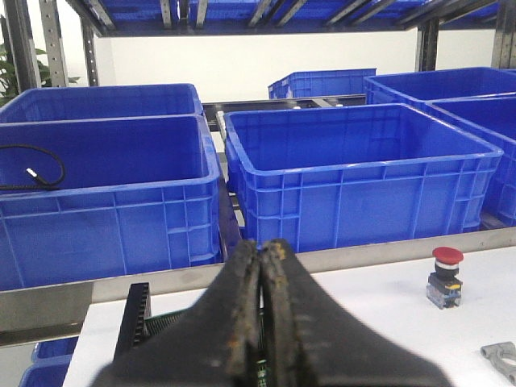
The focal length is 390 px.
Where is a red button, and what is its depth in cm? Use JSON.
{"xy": [448, 255], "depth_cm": 53.4}
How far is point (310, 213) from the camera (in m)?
0.617
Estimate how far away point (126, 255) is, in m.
0.580
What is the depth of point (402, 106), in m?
0.909
